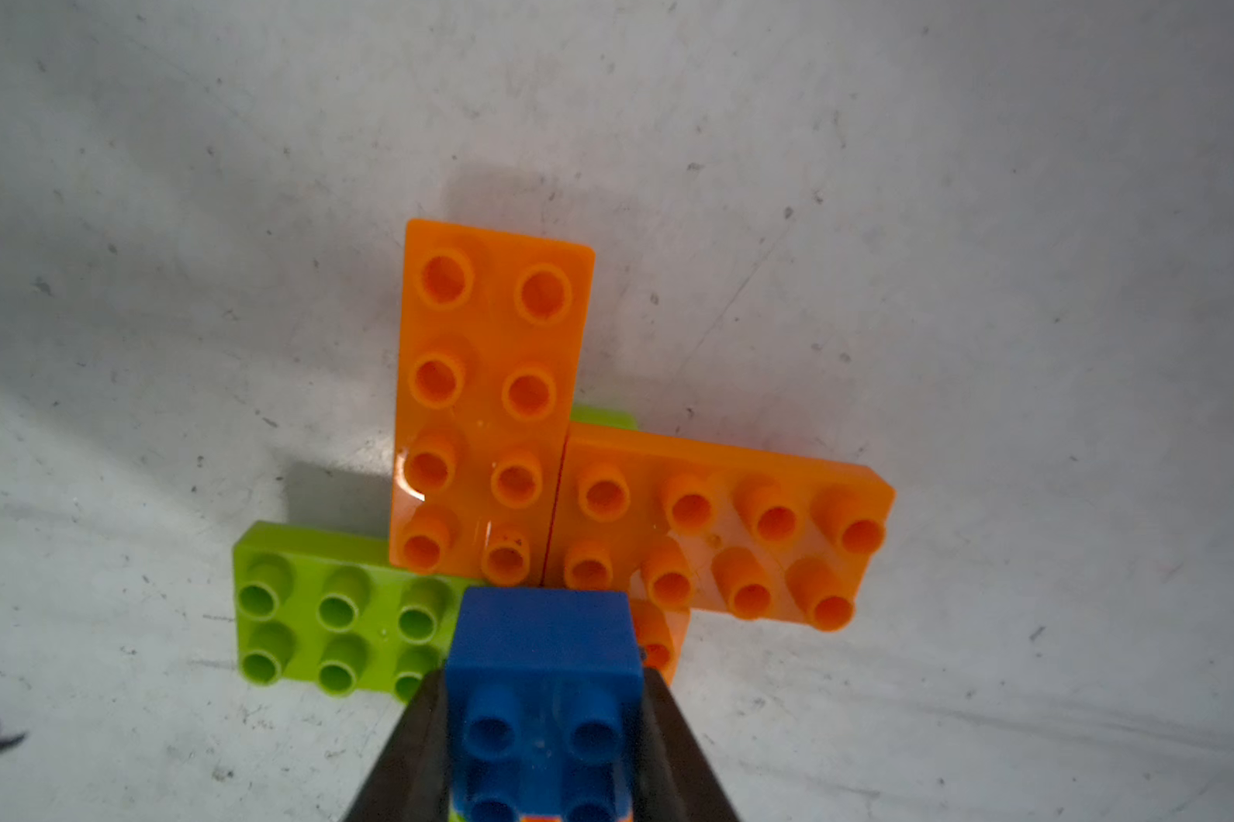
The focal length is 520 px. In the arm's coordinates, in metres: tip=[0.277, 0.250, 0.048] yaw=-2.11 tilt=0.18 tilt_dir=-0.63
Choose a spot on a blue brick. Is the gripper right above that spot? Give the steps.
Blue brick: at (543, 638)
Where the gripper would land: (553, 701)
Gap right in the picture ~ -0.003 m
Gap up in the picture ~ 0.016 m
Picture right, in the arm's axes = (cos(yaw), sin(yaw)) = (cos(-2.11), sin(-2.11)) = (-0.513, -0.858)
Picture up, in the arm's axes = (-sin(yaw), cos(yaw)) = (0.858, -0.513)
Move = gap right * picture right + gap up * picture up = -0.003 * (-0.513, -0.858) + 0.016 * (0.858, -0.513) = (0.015, -0.006) m
Target = tip + move = (0.277, 0.250) + (0.015, -0.006) = (0.292, 0.244) m
Length of the move = sqrt(0.015**2 + (-0.006)**2) = 0.016 m
Lined up (within 0.02 m)? 0.016 < 0.02, so yes
